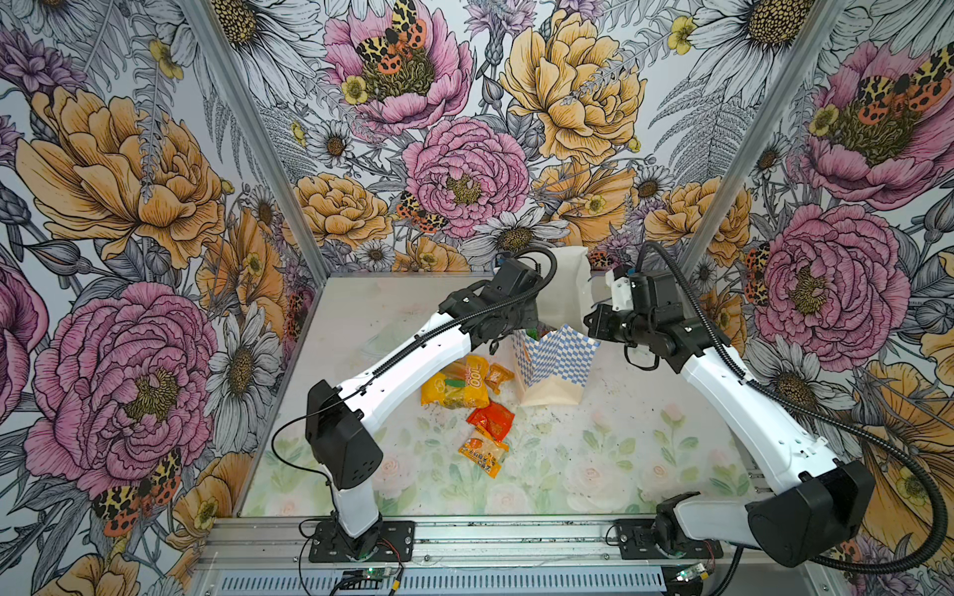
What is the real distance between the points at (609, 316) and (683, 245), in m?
0.677
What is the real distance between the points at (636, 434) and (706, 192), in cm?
69.4
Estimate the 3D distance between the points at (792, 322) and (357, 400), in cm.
92.5
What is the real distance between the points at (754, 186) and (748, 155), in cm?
7.8
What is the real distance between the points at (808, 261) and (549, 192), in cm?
60.8
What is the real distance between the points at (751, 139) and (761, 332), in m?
0.471
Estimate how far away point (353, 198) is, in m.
1.048
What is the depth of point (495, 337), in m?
0.578
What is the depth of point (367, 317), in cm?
111.0
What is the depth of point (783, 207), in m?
0.864
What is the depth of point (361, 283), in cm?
121.8
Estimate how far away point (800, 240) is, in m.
0.818
